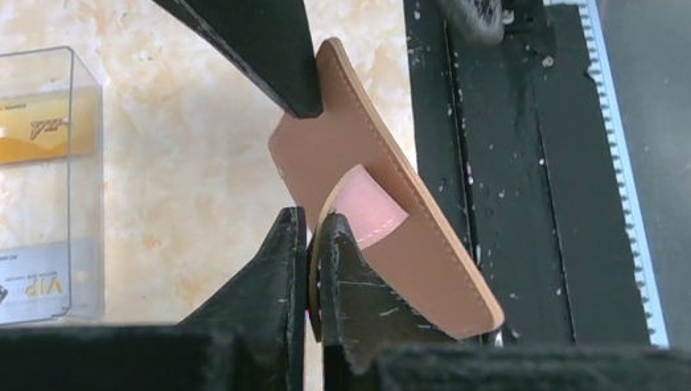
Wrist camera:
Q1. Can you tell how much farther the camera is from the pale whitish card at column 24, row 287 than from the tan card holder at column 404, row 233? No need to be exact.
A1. ~24 cm

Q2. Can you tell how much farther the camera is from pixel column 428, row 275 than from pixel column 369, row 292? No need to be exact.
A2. ~9 cm

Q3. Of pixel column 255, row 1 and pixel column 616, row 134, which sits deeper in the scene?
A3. Pixel column 616, row 134

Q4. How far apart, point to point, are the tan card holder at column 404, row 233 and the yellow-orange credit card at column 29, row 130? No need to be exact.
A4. ~40 cm

